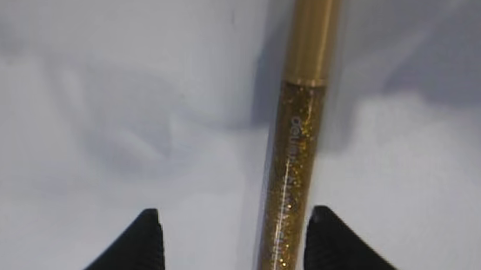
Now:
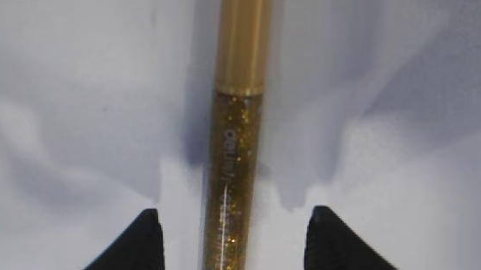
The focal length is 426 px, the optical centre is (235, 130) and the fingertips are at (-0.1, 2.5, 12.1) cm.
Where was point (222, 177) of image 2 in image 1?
[286, 159]
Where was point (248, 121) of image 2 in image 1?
[312, 110]
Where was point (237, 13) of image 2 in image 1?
[309, 13]
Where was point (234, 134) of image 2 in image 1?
[299, 120]
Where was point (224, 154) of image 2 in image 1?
[289, 138]
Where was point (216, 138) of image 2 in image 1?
[282, 123]
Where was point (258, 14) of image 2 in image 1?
[327, 14]
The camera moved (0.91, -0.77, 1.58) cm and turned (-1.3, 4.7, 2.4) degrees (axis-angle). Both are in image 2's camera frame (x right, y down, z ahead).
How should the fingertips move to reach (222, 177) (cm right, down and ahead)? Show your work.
In image 1: (286, 159)
Lens distortion: small
Corrected for the turn = (286, 159) rotated by (1.3, -4.7, -2.4) degrees = (252, 148)
Disparity in x = 252 - 222 = 30 px
Pixels from centre = 252 - 235 = 17 px
Depth = (focal length × move right - pixels from centre × move ahead) / disparity = (426 × 0.91 - 17 × 1.58) / 30 = (387.66 - 26.86) / 30 = 360.8 / 30 = 12.0 cm
Right of the camera = (x - centre x) × depth / focal length = (222 - 235) × 12.0 / 426 = -0.4 cm
Down from the camera = (y - centre y) × depth / focal length = (177 - 130) × 12.0 / 426 = 1.3 cm
From the fingertips = (right, down, depth) - fingertips = (-0.4, 1.3, 12.0) - (-0.1, 2.5, 12.1) = (-0.3, -1.2, -0.1) cm
Between the fingers? maybe
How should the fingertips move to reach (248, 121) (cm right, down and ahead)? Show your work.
In image 1: (312, 110)
Lens distortion: small
Corrected for the turn = (312, 110) rotated by (1.3, -4.7, -2.4) degrees = (275, 98)
Disparity in x = 275 - 248 = 27 px
Pixels from centre = 275 - 235 = 40 px
Depth = (focal length × move right - pixels from centre × move ahead) / disparity = (426 × 0.91 - 40 × 1.58) / 27 = (387.66 - 63.2) / 27 = 324.46 / 27 = 12.0 cm
Right of the camera = (x - centre x) × depth / focal length = (248 - 235) × 12.0 / 426 = 0.4 cm
Down from the camera = (y - centre y) × depth / focal length = (121 - 130) × 12.0 / 426 = -0.3 cm
From the fingertips = (right, down, depth) - fingertips = (0.4, -0.3, 12.0) - (-0.1, 2.5, 12.1) = (0.5, -2.8, -0.1) cm
Between the fingers? no
